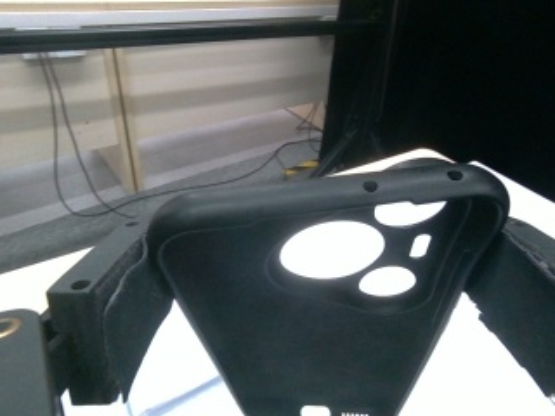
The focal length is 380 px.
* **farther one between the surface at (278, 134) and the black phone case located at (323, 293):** the surface at (278, 134)
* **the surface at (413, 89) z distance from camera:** 148 centimeters
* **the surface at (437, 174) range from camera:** 8 centimeters
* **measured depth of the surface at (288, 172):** 191 centimeters
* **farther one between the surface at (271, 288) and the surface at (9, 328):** the surface at (271, 288)
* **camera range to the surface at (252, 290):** 9 centimeters
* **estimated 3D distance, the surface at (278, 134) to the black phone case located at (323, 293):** 217 centimeters
